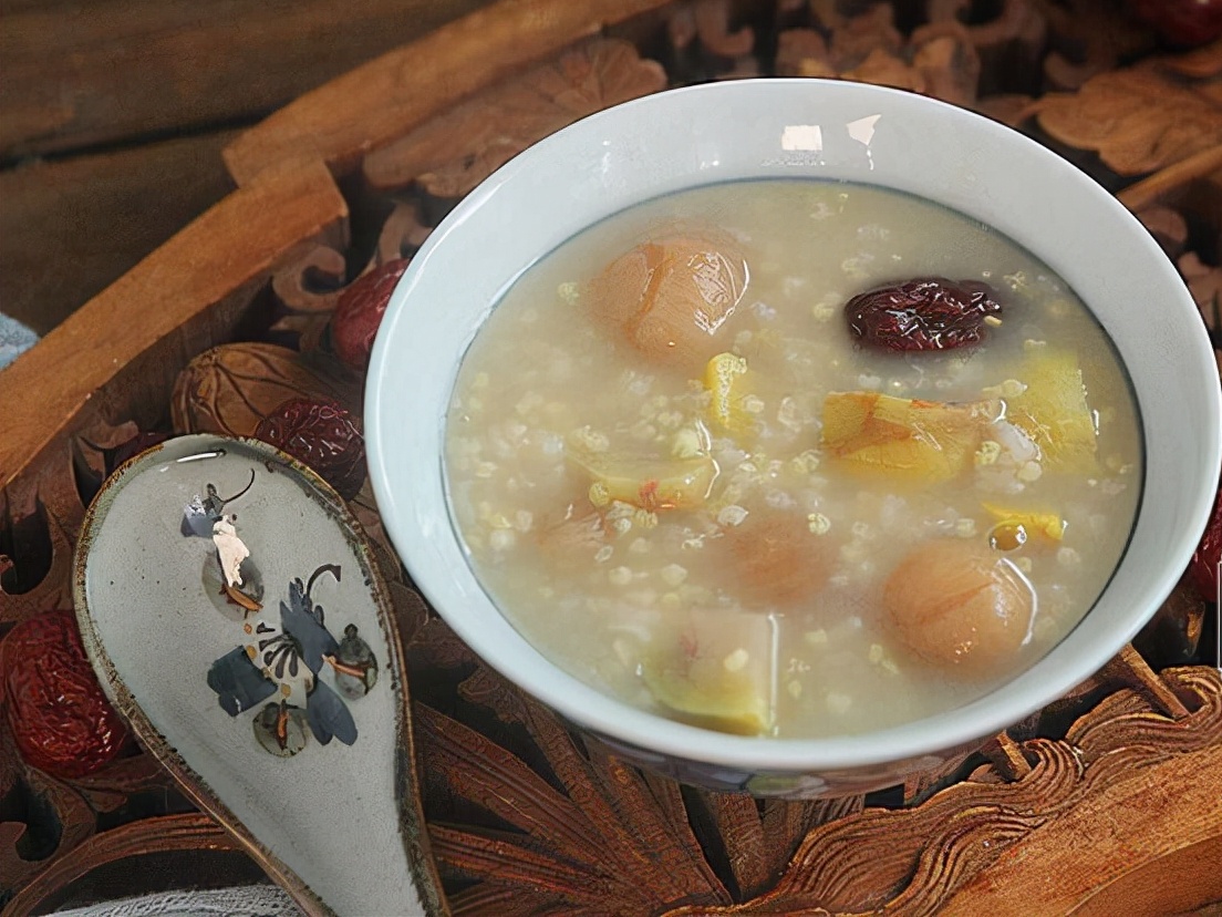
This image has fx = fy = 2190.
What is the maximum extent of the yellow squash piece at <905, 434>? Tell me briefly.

Best guess, 2.3 cm.

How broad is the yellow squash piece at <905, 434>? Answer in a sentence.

It measures about 1.1 cm.

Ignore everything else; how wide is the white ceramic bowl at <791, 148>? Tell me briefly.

Roughly 12.3 cm.

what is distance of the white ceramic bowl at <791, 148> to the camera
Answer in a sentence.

The depth is 34.4 cm.

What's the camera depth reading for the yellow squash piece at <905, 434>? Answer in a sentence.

It's roughly 30.5 cm from the lens.

